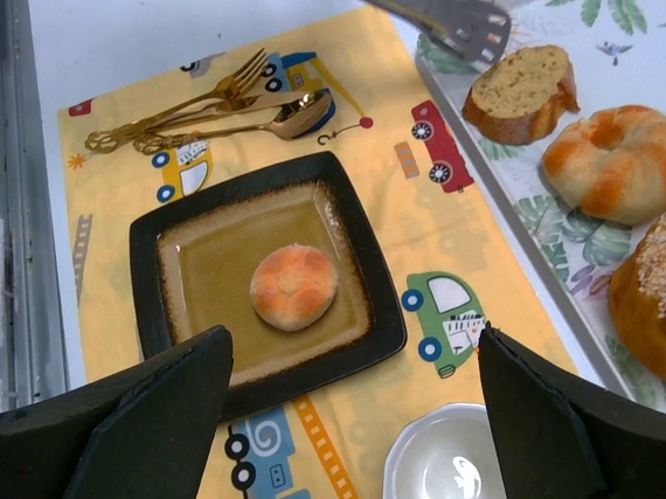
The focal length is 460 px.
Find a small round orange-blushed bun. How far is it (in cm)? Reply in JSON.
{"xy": [293, 285], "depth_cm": 33.8}
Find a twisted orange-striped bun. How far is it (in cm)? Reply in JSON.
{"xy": [619, 146], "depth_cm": 36.5}
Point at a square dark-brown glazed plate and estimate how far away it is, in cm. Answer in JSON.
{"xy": [146, 281], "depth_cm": 37.3}
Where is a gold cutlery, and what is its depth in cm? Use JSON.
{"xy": [199, 117], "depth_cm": 46.0}
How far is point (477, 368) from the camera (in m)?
0.347
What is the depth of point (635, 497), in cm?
6.2
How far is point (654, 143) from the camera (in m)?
0.341
